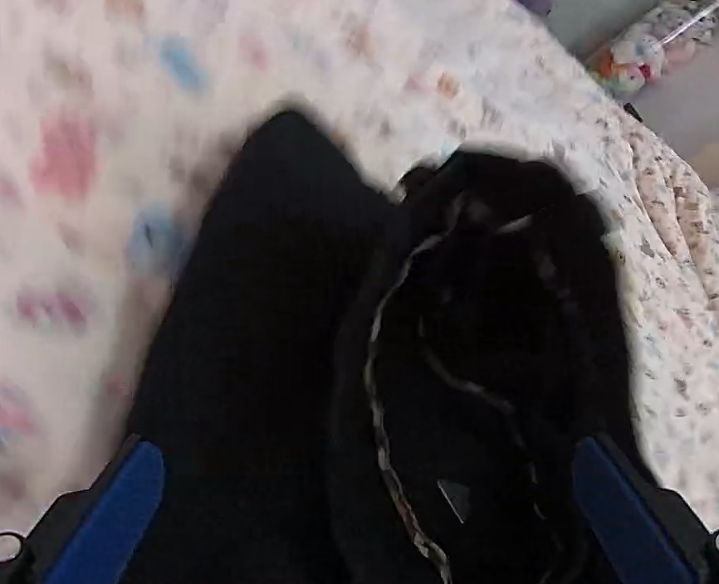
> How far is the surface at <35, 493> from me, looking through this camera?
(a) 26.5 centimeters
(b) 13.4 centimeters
b
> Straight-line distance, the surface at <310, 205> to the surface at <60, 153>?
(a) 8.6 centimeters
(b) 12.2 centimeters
b
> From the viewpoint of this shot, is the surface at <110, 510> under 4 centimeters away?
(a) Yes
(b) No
b
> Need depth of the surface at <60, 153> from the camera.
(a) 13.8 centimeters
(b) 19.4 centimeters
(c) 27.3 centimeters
b
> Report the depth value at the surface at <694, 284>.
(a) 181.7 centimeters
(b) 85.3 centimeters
b
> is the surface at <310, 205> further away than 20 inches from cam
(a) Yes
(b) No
b
